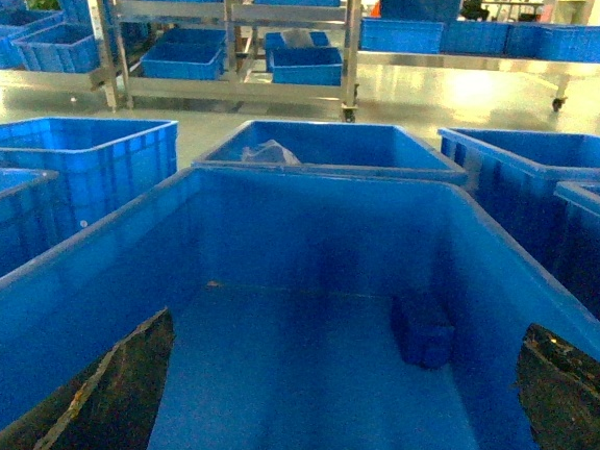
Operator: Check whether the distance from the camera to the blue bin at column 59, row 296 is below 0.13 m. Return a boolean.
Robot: false
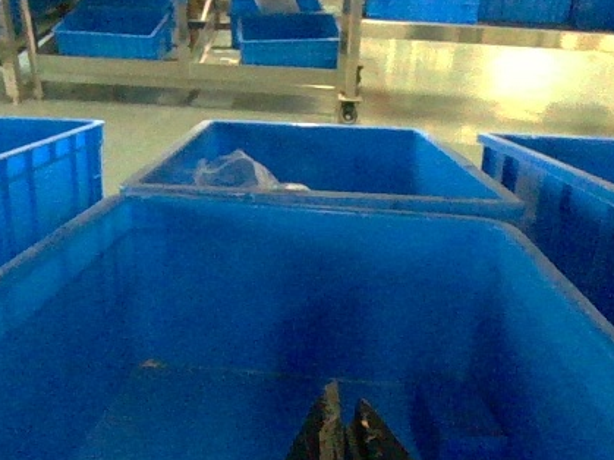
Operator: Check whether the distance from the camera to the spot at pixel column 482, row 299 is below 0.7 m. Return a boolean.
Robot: true
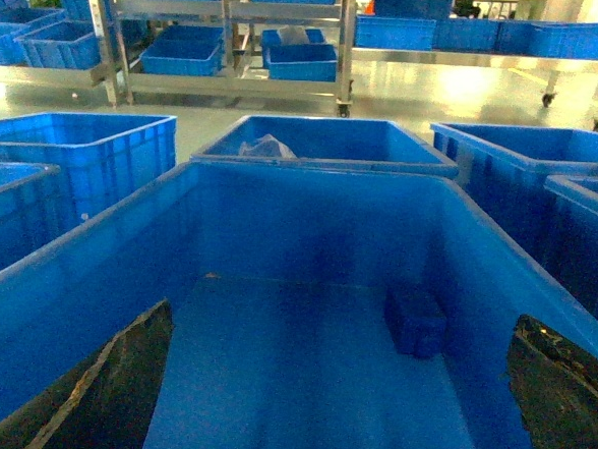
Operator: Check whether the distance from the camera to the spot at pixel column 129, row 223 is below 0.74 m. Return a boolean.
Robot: true
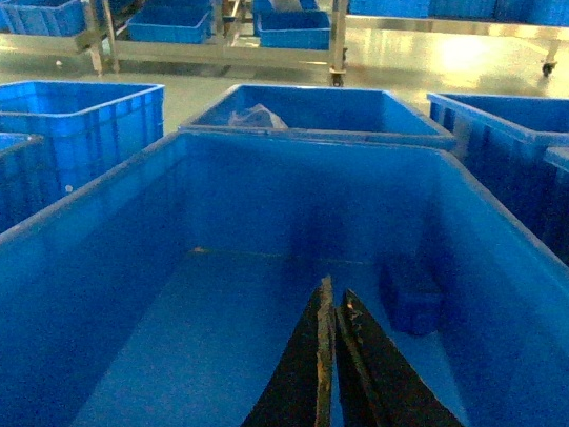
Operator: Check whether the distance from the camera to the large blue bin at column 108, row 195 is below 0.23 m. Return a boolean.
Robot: false
